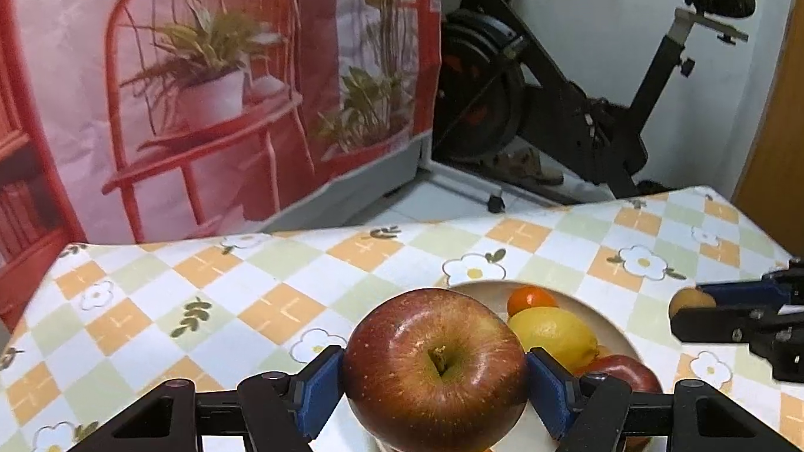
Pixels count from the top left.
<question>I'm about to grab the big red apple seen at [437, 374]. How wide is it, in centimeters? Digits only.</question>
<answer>6.0</answer>
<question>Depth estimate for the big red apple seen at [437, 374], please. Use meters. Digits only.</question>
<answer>0.131</answer>
